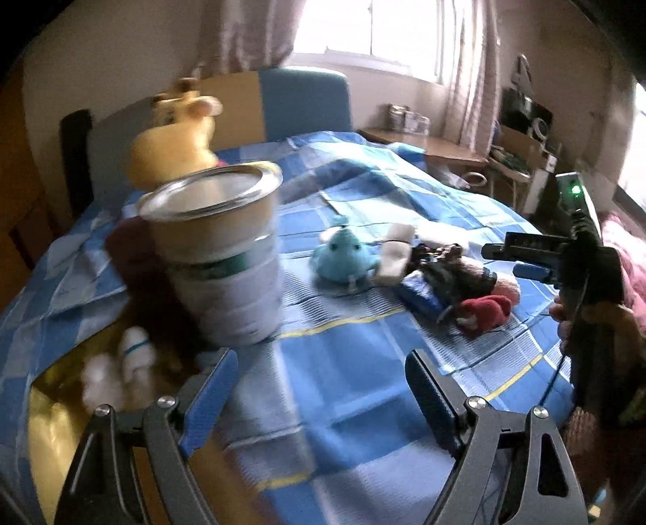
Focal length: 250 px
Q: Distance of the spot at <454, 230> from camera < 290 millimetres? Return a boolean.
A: False
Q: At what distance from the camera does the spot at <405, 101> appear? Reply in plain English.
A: I'd estimate 1149 millimetres.
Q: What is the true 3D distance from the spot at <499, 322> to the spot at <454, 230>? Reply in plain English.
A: About 206 millimetres, straight-line.
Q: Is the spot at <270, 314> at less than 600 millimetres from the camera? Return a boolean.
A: True
